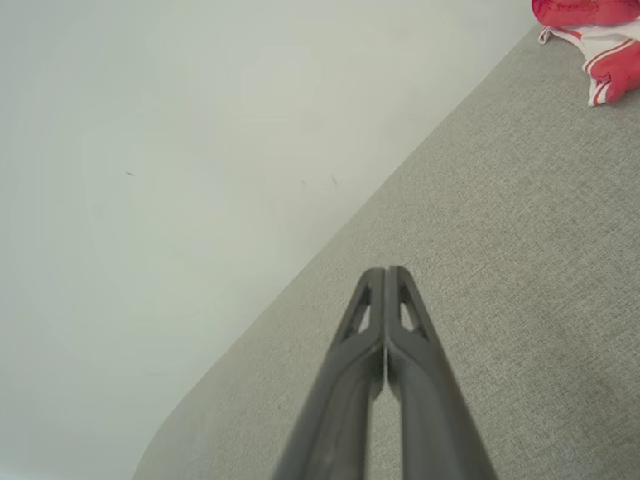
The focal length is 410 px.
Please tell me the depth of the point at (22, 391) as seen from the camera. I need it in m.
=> About 0.90m.
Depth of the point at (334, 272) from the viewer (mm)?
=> About 449mm.
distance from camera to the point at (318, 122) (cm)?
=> About 62cm.
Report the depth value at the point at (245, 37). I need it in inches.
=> About 23in.
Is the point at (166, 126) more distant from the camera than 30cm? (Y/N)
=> Y.
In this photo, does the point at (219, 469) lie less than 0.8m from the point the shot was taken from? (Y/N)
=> Y.
